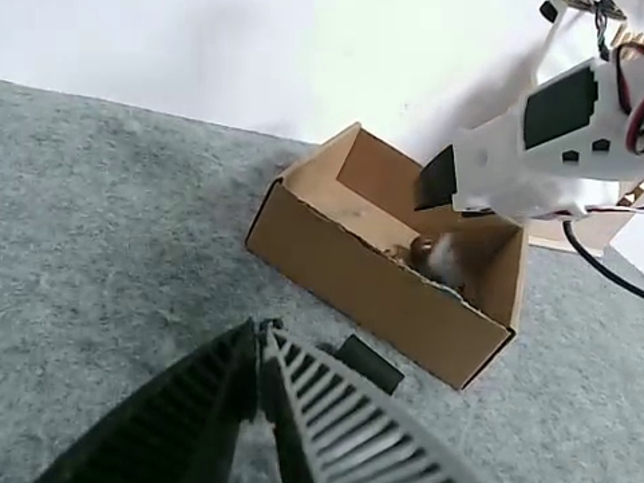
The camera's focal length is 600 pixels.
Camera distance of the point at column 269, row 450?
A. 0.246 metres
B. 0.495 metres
A
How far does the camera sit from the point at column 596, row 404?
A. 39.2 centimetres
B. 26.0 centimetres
A
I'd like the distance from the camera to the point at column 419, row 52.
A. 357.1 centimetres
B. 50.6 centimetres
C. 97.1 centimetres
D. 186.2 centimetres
B
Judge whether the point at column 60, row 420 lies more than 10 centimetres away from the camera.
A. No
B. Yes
B
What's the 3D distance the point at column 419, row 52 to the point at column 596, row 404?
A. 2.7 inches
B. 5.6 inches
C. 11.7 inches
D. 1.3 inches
C
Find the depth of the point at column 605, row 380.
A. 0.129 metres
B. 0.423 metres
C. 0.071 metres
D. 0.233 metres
B
